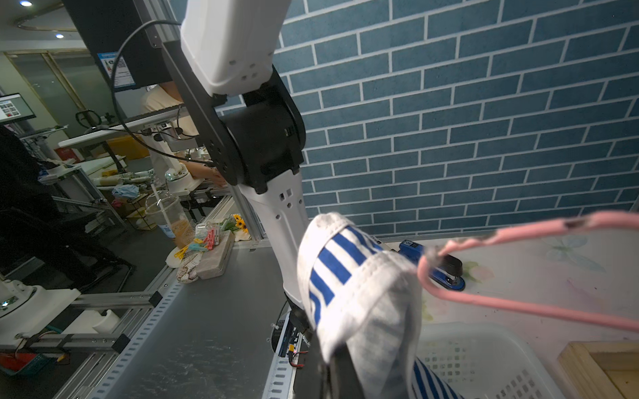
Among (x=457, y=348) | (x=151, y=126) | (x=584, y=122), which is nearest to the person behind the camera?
(x=457, y=348)

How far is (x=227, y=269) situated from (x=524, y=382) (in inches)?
25.11

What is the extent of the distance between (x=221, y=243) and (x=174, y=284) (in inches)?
6.16

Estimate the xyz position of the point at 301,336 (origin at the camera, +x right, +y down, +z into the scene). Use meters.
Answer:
(-0.036, 0.254, 0.445)

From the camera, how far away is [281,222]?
0.253m

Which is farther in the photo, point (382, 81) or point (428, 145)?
point (428, 145)

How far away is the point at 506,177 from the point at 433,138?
211 mm

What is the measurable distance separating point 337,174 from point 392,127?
6.71 inches

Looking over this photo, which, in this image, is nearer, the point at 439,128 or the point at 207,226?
the point at 439,128

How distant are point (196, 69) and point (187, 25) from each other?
0.084 feet

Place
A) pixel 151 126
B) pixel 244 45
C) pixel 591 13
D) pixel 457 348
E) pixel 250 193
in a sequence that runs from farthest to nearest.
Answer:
1. pixel 151 126
2. pixel 591 13
3. pixel 457 348
4. pixel 250 193
5. pixel 244 45

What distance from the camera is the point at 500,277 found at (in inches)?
18.49

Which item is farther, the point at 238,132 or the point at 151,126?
the point at 151,126

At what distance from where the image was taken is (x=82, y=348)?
50.8 centimetres

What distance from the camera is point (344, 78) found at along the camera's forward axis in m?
0.495

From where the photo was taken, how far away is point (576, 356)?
30.3 cm

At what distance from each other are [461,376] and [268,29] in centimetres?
46.3

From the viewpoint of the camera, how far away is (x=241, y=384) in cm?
40.1

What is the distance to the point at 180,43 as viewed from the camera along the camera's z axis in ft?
0.633

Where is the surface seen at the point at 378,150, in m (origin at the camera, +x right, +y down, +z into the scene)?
(0.146, -0.111, 0.564)

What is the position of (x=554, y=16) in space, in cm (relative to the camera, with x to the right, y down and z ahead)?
(41.5, -30.1, 40.4)

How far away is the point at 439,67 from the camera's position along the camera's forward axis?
0.464 m

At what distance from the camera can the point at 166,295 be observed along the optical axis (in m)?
0.609
